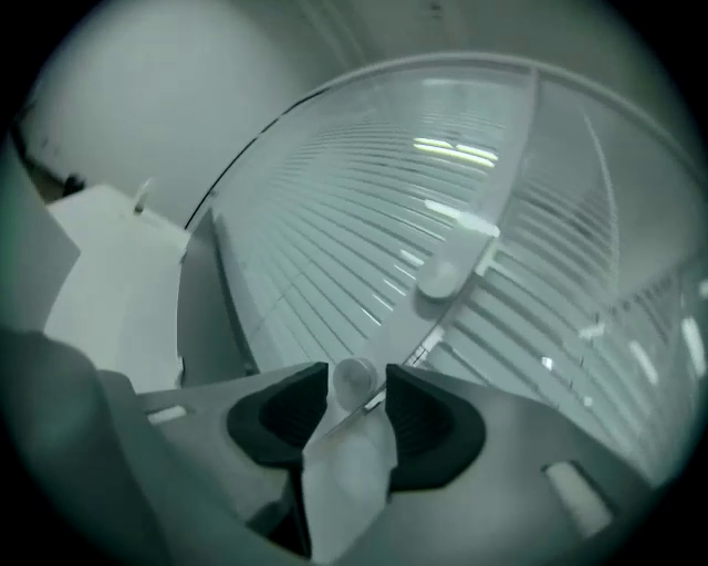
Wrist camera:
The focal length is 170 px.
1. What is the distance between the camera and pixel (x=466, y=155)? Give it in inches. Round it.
8 in.
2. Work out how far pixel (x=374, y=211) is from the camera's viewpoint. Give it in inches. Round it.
9 in.
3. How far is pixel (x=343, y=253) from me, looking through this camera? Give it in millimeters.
217 mm.
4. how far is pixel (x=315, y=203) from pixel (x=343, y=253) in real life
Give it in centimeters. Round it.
14 cm.
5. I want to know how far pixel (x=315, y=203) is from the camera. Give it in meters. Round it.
0.29 m.
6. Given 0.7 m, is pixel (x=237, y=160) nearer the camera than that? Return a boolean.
False
